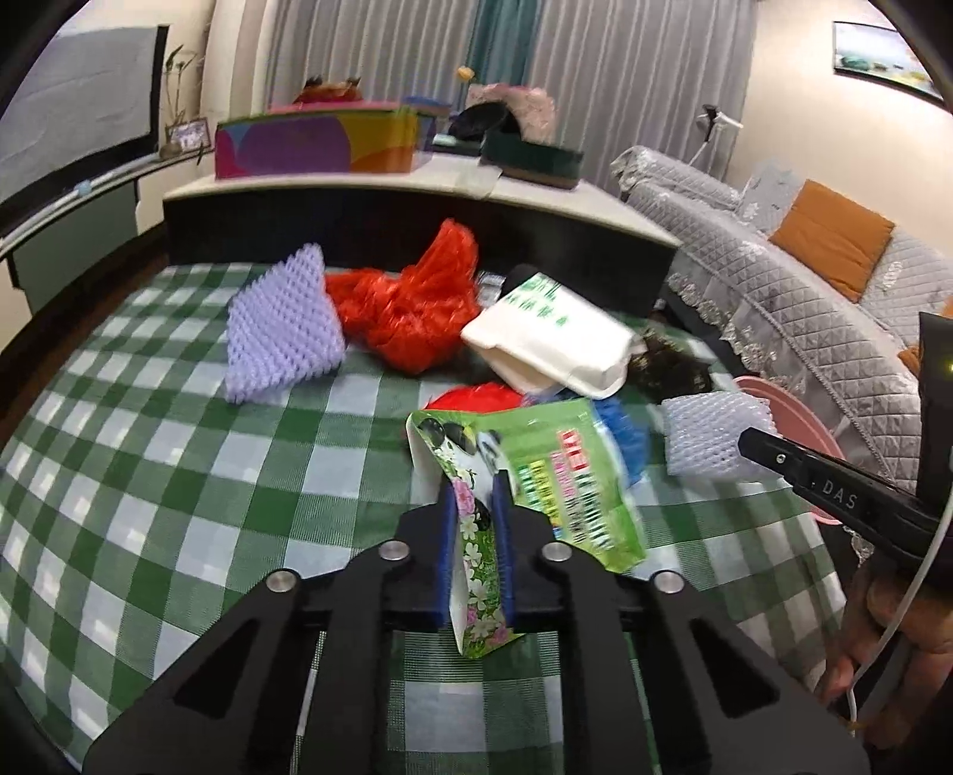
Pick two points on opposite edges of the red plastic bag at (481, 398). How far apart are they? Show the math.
Real size ≈ 5.6 cm
Opposite edges: (424, 407), (519, 393)
Size in pixels = √((519 − 424)² + (407 − 393)²) = 96 px
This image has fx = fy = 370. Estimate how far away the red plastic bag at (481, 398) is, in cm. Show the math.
Distance from the camera = focal length × real size / size in pixels = 370 × 5.6 / 96 = 21.6 cm
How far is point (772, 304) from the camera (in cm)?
65.6
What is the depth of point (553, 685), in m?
0.12
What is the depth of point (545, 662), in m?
0.12
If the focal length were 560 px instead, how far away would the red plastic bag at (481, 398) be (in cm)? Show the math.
Distance from the camera = focal length × real size / size in pixels = 560 × 5.6 / 96 = 32.7 cm
